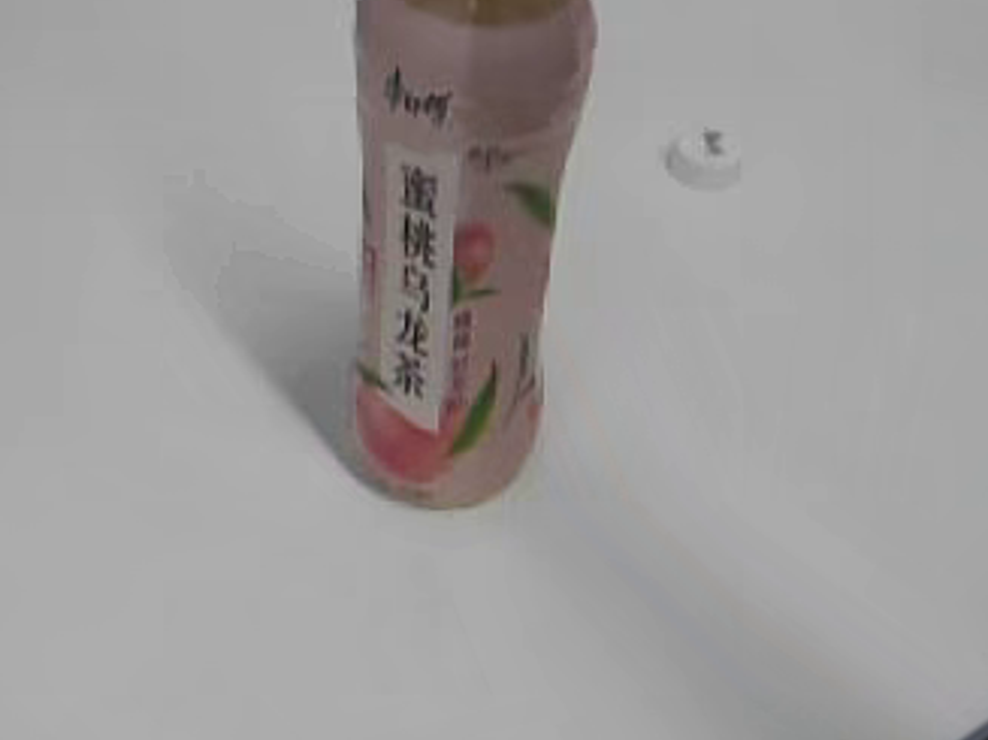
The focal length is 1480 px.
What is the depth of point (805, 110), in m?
0.616
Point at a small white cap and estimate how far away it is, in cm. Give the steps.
Pixel: (708, 161)
Edge pixels: (666, 158), (741, 158)
Span in the image = 741 - 666 = 75 px
Real span ≈ 2.9 cm
Depth = focal length · real span / span in the image = 1480 · 2.9 / 75 = 57.2 cm
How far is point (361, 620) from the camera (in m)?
0.453
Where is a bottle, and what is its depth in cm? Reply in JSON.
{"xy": [472, 10], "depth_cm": 35.6}
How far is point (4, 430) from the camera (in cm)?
50.3
